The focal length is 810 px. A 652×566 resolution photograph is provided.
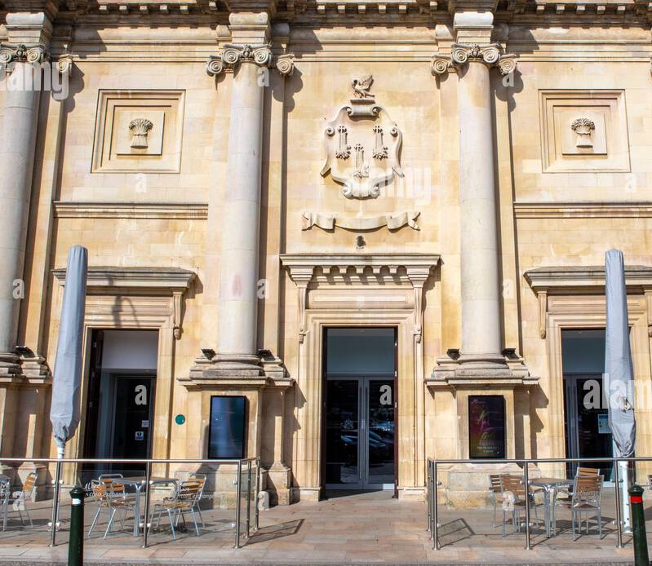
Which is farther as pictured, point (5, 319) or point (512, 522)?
point (5, 319)

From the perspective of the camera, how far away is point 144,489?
40.3 ft

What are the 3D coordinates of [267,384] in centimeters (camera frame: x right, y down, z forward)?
(-116, 202, 1657)

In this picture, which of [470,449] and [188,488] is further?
[470,449]

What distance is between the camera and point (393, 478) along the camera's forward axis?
1786cm

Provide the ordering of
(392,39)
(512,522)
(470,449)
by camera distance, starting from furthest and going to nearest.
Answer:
(392,39) > (470,449) > (512,522)

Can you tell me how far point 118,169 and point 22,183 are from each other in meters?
2.01

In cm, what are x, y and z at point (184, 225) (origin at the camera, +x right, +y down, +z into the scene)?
(-308, -127, 1800)

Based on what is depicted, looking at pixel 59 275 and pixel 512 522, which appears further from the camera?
pixel 59 275

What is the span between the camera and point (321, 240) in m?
17.8

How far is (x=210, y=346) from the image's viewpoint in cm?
1723

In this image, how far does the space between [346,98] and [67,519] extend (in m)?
10.2

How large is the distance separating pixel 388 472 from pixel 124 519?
6.94 meters

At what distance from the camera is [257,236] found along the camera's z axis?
17.2 meters

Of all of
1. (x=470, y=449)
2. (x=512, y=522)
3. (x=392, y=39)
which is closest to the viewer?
(x=512, y=522)

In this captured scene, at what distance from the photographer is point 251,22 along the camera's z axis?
17.8 meters

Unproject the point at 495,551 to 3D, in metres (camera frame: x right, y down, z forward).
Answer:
(2.30, 3.62, 11.11)

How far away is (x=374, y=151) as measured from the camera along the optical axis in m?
17.9

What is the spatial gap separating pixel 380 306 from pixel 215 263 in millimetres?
3618

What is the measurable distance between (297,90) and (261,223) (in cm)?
325

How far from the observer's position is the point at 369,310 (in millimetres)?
17386

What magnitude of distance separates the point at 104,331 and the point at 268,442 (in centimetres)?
457

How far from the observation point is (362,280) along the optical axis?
17.5m
